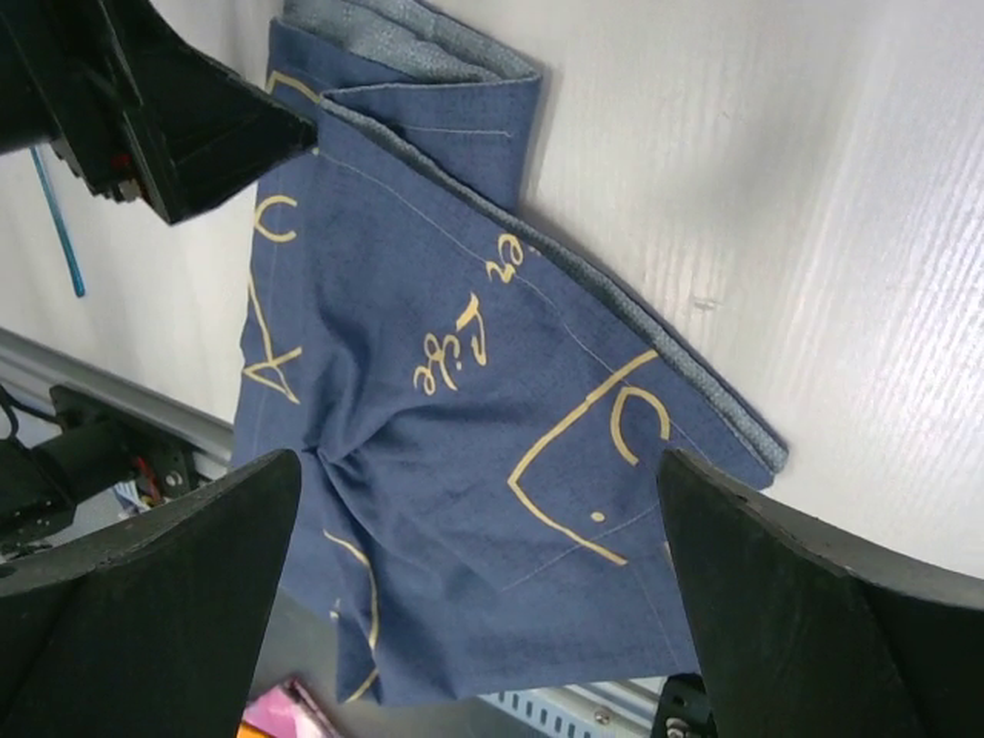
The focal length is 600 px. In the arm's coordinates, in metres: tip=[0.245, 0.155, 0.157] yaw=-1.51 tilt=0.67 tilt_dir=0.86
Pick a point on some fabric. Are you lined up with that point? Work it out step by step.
Fabric: at (480, 403)
Where the gripper would land if it went straight down: (639, 305)
Error right in the image ≈ -0.074 m
Error up in the image ≈ -0.064 m
Image right, in the arm's axes = (cos(yaw), sin(yaw)) = (cos(-1.51), sin(-1.51)) = (0.061, -0.998)
Image up, in the arm's axes = (-sin(yaw), cos(yaw)) = (0.998, 0.061)
Move = error right × image right + error up × image up = -0.074 × (0.061, -0.998) + (-0.064) × (0.998, 0.061) = (-0.068, 0.070) m
Goal = tip + move = (0.245, 0.155) + (-0.068, 0.070) = (0.177, 0.225) m
Length of the move = √((-0.068)² + 0.070²) = 0.098 m
Lined up (within 0.02 m)? 0.098 ≥ 0.02, so no
